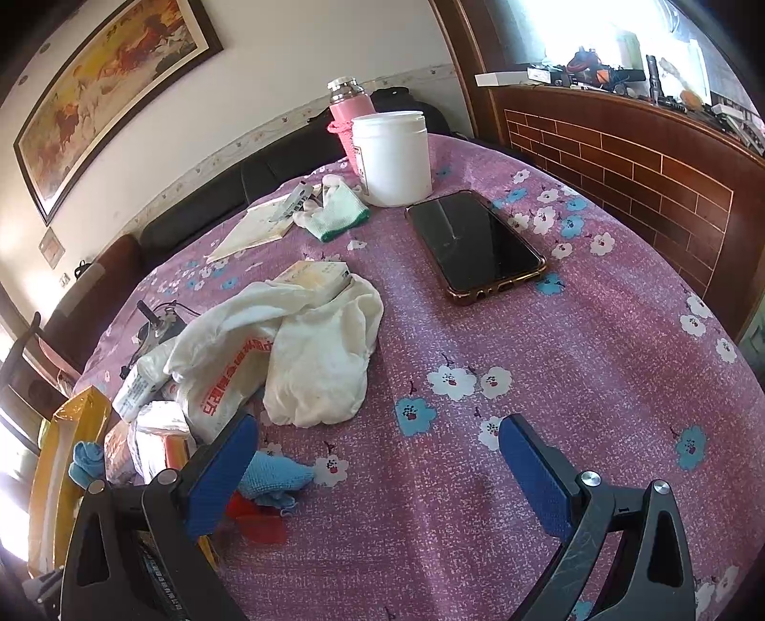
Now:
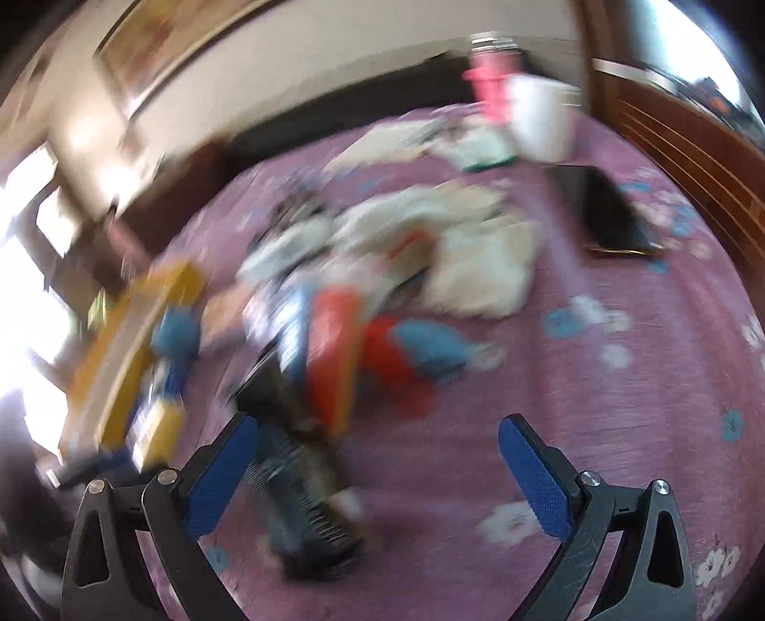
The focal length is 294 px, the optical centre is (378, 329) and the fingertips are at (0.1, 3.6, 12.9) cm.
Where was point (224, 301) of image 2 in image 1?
[116, 432]
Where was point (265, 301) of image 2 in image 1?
[133, 439]
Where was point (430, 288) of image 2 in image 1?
[266, 402]
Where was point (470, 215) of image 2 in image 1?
[311, 300]
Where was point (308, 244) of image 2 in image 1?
[148, 380]
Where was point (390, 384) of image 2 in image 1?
[238, 520]
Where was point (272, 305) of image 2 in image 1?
[139, 442]
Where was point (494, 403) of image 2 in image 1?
[343, 525]
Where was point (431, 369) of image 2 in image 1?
[268, 500]
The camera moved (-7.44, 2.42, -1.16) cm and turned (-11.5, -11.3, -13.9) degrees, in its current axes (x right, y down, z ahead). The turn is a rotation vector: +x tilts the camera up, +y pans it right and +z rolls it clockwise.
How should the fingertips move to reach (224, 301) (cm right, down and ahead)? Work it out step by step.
Same point in image 1: (116, 432)
Lens distortion: too large to triangulate
Depth ≈ 24.9 cm
Right of the camera ≈ -14.4 cm
Down from the camera ≈ -2.6 cm
Offset = (right, down, depth) - fingertips = (-14.4, -2.6, 24.9) - (0.1, 3.6, 12.9) = (-14.5, -6.2, 12.0) cm
If I closed now, would that point be between the fingertips? no
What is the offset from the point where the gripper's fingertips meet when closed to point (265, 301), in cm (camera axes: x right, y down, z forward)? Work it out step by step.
Same point in image 1: (133, 439)
Lens distortion: too large to triangulate
Depth ≈ 21.0 cm
Right of the camera ≈ -8.5 cm
Down from the camera ≈ -2.1 cm
Offset = (right, down, depth) - fingertips = (-8.5, -2.1, 21.0) - (0.1, 3.6, 12.9) = (-8.6, -5.7, 8.1) cm
If I closed now, would that point be between the fingertips? no
